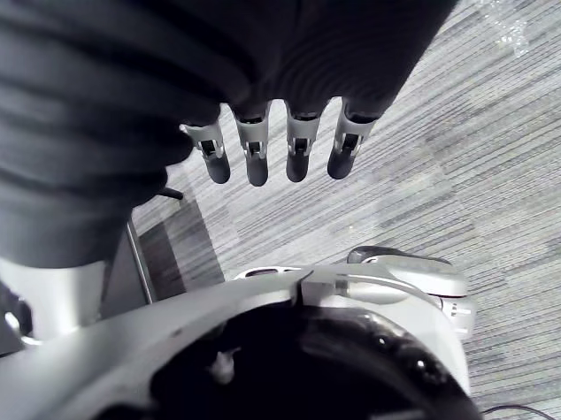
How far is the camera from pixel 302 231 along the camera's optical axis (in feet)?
1.950

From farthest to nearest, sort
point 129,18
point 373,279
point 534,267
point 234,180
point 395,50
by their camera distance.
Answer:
point 234,180
point 534,267
point 373,279
point 395,50
point 129,18

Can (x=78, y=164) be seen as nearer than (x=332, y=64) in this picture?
Yes

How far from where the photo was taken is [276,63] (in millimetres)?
62

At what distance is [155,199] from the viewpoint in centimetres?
79.3

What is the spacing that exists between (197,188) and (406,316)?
684 millimetres

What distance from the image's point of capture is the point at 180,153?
6.0 centimetres

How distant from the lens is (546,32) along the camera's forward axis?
420 mm

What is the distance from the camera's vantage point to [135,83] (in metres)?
0.043

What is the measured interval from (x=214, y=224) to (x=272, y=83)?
65.0 centimetres

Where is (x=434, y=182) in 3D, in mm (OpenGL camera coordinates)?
(274, 48, -485)

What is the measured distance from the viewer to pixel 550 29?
1.367 feet

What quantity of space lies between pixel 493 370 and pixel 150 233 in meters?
0.857

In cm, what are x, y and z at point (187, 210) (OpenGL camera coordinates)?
(-26.0, -0.3, -73.8)

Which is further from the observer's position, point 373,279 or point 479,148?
point 479,148

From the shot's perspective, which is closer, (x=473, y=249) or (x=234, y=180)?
(x=473, y=249)

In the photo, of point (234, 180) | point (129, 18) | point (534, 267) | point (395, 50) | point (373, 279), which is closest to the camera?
point (129, 18)

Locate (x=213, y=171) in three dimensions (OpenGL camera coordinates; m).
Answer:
(-0.043, 0.024, -0.173)

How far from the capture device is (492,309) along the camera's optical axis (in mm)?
454

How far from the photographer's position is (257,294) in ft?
0.263

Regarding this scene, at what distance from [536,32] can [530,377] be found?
1.819ft

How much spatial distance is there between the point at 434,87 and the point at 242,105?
526 mm

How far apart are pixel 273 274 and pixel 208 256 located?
0.620 m
